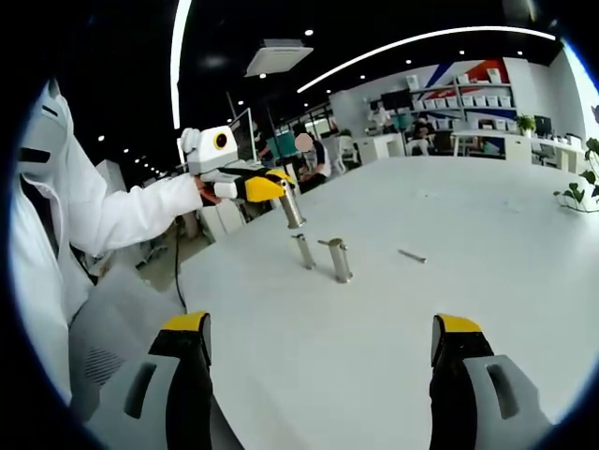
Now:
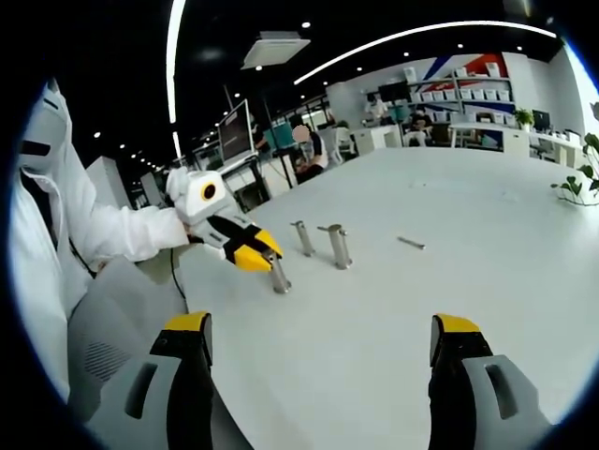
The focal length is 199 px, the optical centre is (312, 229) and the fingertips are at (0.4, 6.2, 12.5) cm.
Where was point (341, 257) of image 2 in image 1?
[341, 271]
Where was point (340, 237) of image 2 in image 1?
[340, 251]
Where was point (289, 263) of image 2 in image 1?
[290, 276]
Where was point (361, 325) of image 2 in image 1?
[361, 339]
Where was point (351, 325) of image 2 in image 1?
[350, 339]
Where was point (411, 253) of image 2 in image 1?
[412, 266]
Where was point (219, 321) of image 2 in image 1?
[217, 326]
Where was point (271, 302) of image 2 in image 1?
[271, 311]
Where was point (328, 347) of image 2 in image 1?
[327, 359]
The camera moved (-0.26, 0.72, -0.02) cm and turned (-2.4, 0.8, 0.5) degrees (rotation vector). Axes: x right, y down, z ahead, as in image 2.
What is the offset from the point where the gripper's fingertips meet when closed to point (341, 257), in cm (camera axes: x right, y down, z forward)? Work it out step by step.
Same point in image 1: (341, 271)
Lens distortion: small
Without the rotation = (341, 271) rotated by (2.4, -0.8, -0.5) degrees = (338, 262)
Shift in y = 262 - 257 = 5 px, too small to triangulate
Depth by eye ≈ 27.6 cm
Right of the camera = (x - centre x) · depth / focal length = (341 - 312) · 27.6 / 199 = 4.0 cm
Down from the camera = (y - centre y) · depth / focal length = (257 - 229) · 27.6 / 199 = 3.9 cm
Offset = (right, down, depth) - fingertips = (4.0, 3.9, 27.6) - (0.4, 6.2, 12.5) = (3.6, -2.3, 15.1) cm
Between the fingers? no
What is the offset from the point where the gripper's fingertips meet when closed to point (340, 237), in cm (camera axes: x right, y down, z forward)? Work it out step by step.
Same point in image 1: (340, 251)
Lens distortion: small
Without the rotation = (340, 251) rotated by (2.4, -0.8, -0.5) degrees = (337, 242)
Shift in y = 242 - 237 = 5 px, too small to triangulate
Depth by eye ≈ 26.1 cm
Right of the camera = (x - centre x) · depth / focal length = (340 - 312) · 26.1 / 199 = 3.7 cm
Down from the camera = (y - centre y) · depth / focal length = (237 - 229) · 26.1 / 199 = 1.0 cm
Offset = (right, down, depth) - fingertips = (3.7, 1.0, 26.1) - (0.4, 6.2, 12.5) = (3.3, -5.2, 13.6) cm
Between the fingers? no
